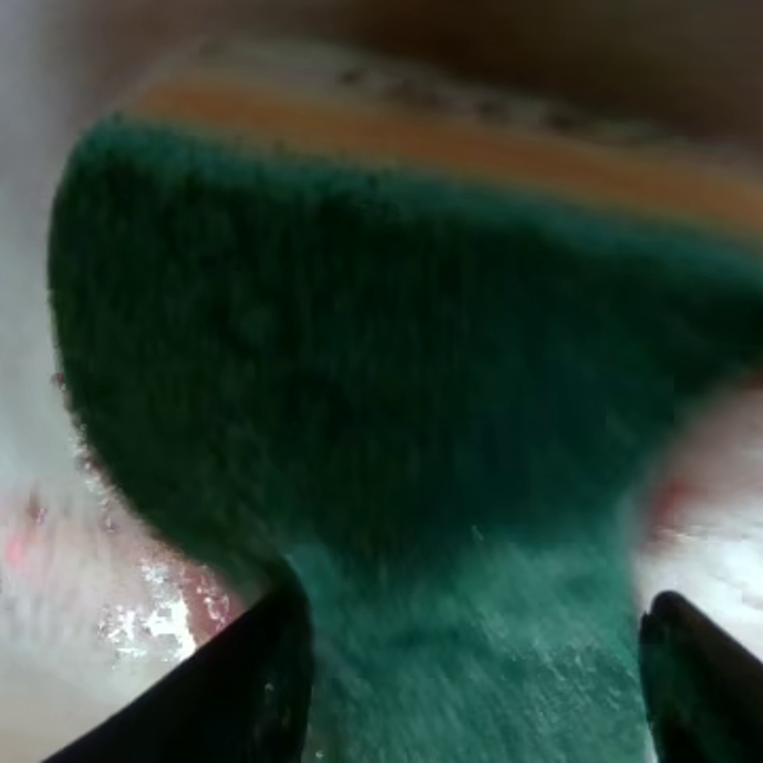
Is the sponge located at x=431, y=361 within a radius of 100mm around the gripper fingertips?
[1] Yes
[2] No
[1] Yes

